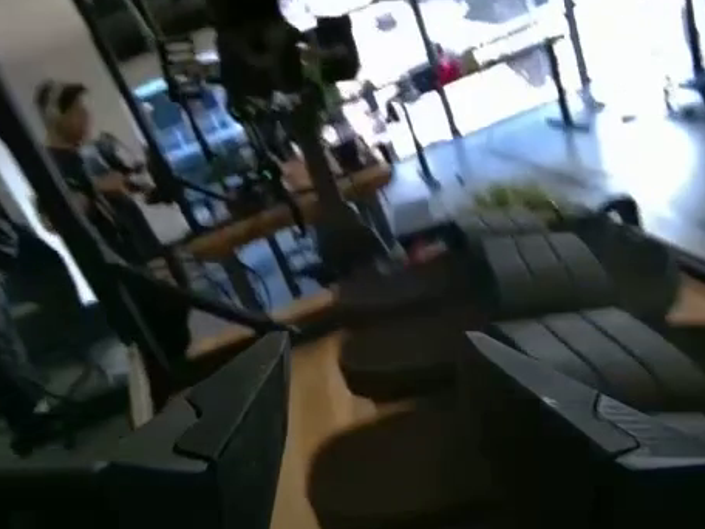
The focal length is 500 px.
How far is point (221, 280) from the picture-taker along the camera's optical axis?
1859mm

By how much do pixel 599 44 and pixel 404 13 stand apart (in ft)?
4.786

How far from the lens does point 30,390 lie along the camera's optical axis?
82.0cm

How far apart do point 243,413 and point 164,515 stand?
1.00 inches

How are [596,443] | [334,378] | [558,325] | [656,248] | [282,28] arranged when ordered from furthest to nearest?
[334,378]
[282,28]
[656,248]
[558,325]
[596,443]

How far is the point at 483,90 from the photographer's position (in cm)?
395.1

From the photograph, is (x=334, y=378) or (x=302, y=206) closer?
(x=334, y=378)

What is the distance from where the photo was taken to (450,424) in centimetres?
26.7

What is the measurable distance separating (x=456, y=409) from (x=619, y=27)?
4255 mm

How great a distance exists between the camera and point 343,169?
74.42 inches

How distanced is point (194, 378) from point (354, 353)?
545 millimetres

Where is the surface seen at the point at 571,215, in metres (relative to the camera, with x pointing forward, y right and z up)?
(0.430, 0.185, 0.041)

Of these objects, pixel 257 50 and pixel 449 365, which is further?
pixel 257 50

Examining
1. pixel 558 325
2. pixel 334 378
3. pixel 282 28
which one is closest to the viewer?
pixel 558 325

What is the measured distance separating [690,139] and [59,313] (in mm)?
3710

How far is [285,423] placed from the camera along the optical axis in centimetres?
9.5

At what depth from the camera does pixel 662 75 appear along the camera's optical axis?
3.551 m

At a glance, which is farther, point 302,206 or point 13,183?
point 13,183

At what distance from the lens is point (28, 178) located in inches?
26.80

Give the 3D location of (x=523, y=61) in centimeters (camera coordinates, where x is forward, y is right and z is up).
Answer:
(388.0, 131.1, 156.3)

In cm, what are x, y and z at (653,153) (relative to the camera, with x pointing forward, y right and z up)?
(296.5, 176.0, 64.7)

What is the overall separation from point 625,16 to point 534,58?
64.6cm

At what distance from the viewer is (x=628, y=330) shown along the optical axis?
9.53 inches
